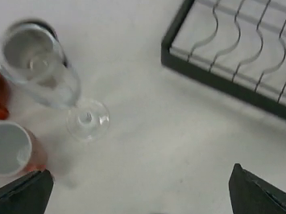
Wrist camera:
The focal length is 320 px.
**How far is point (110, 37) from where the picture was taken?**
approximately 50.8 cm

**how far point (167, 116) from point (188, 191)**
approximately 11.5 cm

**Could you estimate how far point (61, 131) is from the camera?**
approximately 46.9 cm

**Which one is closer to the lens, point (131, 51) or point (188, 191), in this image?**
point (188, 191)

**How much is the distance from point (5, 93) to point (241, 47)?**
approximately 35.2 cm

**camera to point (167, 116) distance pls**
approximately 46.6 cm

